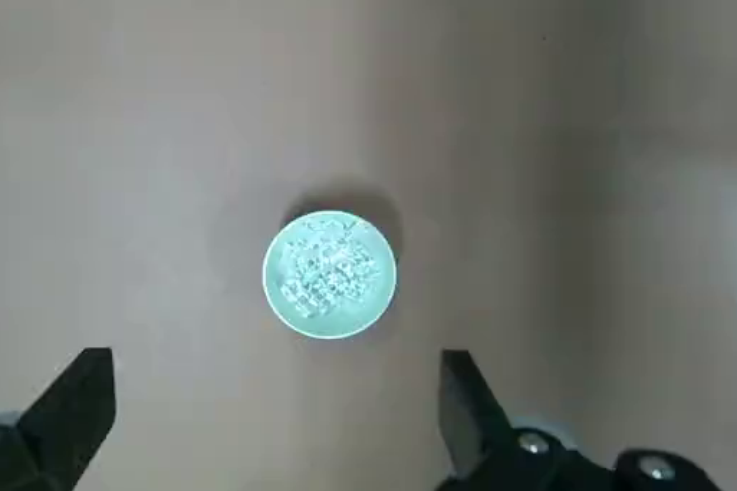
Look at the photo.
The pale green bowl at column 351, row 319 lies roughly 450 mm from the fingertips.
